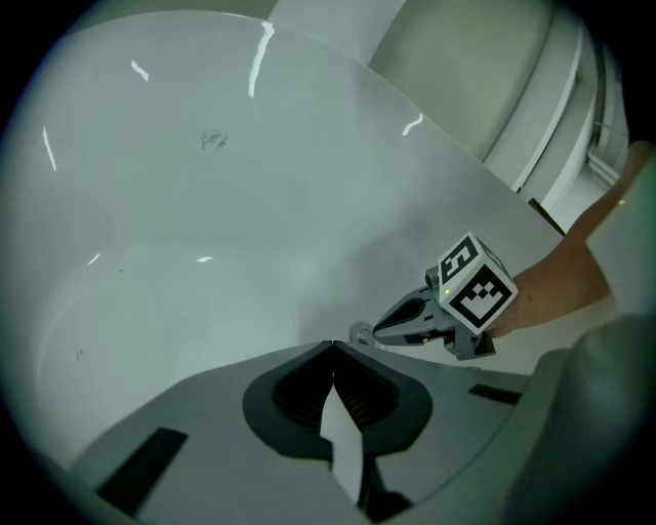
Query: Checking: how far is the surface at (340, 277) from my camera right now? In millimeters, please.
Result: It's roughly 336 millimeters from the lens.
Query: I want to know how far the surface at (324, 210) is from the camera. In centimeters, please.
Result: That's 28.8 centimeters.
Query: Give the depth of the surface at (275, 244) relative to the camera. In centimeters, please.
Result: 29.8 centimeters, roughly.
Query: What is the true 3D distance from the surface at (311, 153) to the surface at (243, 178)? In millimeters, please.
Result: Roughly 120 millimeters.
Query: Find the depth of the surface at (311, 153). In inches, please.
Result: It's roughly 9.0 inches from the lens.
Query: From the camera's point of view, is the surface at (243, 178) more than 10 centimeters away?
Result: yes
